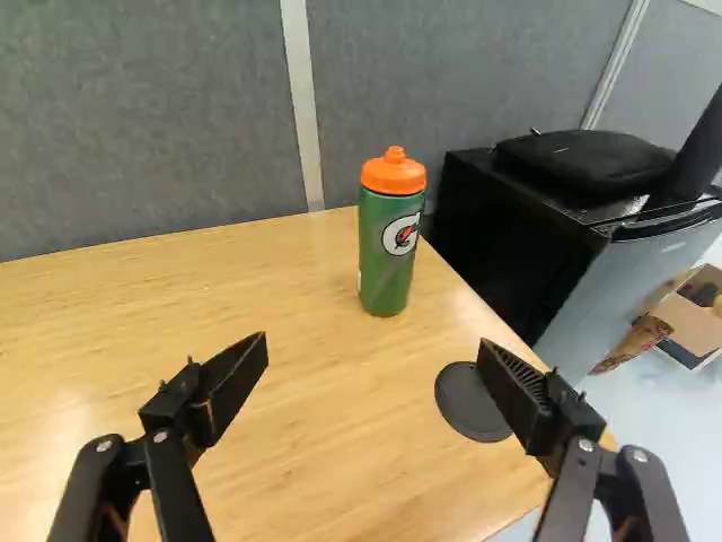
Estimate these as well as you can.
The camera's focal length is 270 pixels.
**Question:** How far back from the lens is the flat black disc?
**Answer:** roughly 12.6 inches

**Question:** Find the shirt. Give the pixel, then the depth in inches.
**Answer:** I don't see the shirt anywhere in the frame.

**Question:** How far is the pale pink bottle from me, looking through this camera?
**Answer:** This photo doesn't show any pale pink bottle.

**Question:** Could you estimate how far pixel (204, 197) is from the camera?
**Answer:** roughly 22.0 inches

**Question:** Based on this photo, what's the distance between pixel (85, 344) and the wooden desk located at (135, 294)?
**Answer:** roughly 3.8 inches

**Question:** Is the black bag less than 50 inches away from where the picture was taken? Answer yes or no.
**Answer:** yes

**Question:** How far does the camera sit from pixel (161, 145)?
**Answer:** roughly 18.9 inches

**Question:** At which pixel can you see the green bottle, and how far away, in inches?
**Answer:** (385, 281), 14.0 inches

